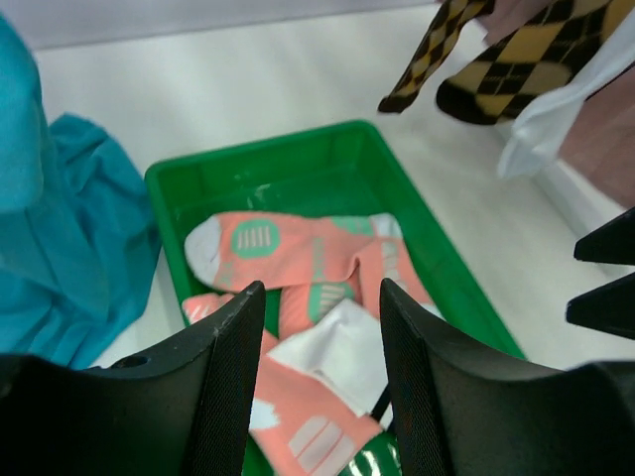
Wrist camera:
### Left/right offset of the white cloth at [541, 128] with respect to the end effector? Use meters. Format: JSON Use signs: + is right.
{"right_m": 0.138}

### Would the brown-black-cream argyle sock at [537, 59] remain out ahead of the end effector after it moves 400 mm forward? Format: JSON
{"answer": false}

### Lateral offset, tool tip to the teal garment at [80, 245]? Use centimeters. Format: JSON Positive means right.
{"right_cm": -14.5}

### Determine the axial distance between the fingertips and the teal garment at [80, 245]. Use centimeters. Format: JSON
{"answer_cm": 6.6}

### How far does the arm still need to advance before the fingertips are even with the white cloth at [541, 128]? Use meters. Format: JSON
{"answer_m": 0.125}

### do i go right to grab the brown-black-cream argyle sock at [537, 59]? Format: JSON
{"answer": true}

